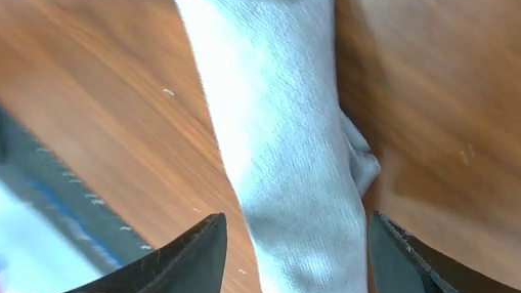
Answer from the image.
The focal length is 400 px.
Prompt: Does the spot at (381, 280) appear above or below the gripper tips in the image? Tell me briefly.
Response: The spot at (381, 280) appears below the gripper tips in the image.

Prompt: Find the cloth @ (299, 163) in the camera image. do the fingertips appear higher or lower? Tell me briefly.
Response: In the camera image, the fingertips appear lower than the cloth @ (299, 163).

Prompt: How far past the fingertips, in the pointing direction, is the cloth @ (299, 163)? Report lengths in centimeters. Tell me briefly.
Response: About 0.7 cm along the axis.

